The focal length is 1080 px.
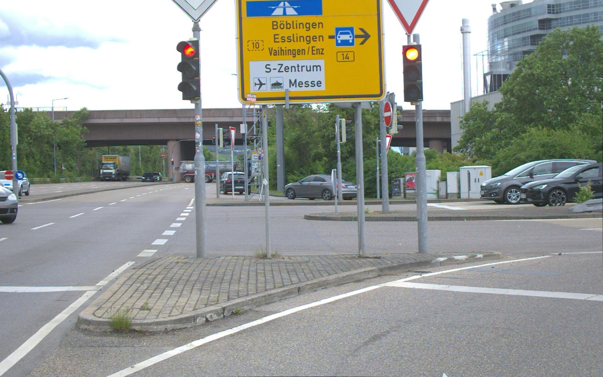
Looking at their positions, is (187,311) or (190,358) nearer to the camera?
(190,358)

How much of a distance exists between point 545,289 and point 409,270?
237cm

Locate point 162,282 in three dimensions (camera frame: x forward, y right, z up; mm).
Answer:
(12716, -1615, -1147)

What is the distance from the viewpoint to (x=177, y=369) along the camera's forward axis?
8.17 meters

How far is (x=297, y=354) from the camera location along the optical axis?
8896 millimetres

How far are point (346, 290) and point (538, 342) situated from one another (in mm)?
3818

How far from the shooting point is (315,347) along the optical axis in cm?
912

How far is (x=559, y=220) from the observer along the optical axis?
28497 millimetres

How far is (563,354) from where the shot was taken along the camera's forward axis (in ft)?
29.0

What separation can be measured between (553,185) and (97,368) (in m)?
29.4

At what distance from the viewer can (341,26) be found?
53.7ft

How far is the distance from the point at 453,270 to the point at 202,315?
5928 mm

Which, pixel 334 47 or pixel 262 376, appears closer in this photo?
pixel 262 376

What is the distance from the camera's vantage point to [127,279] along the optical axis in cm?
1446

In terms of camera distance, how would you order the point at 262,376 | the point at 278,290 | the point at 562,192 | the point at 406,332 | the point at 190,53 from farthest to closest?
the point at 562,192
the point at 190,53
the point at 278,290
the point at 406,332
the point at 262,376

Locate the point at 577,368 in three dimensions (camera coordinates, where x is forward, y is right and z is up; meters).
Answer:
(8.31, 2.15, -1.41)

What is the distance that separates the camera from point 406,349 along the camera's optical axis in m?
9.00

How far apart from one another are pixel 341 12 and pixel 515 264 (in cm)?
465

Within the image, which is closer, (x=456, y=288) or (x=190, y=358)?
(x=190, y=358)

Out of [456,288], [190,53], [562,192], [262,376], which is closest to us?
[262,376]

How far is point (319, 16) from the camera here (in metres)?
16.3

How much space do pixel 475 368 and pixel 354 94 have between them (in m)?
8.65

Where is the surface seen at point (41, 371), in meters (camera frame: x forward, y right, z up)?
(8.05, -1.93, -1.39)
